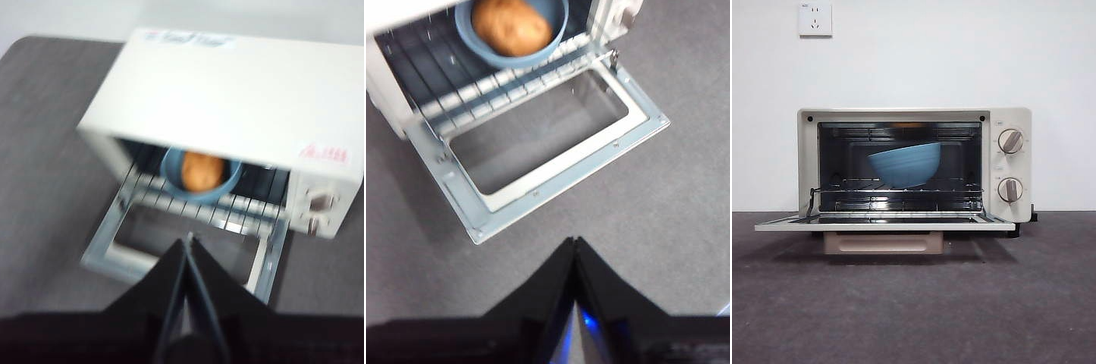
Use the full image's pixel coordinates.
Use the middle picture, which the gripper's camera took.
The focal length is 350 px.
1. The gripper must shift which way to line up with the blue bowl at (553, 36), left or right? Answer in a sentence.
With respect to the fingers, the blue bowl at (553, 36) is located on the left.
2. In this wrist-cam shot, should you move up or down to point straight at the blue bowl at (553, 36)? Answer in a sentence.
To be aimed dead at the blue bowl at (553, 36), I should move in my camera view up.
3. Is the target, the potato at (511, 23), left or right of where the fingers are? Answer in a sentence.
The side of the gripper that the potato at (511, 23) is on is the left.
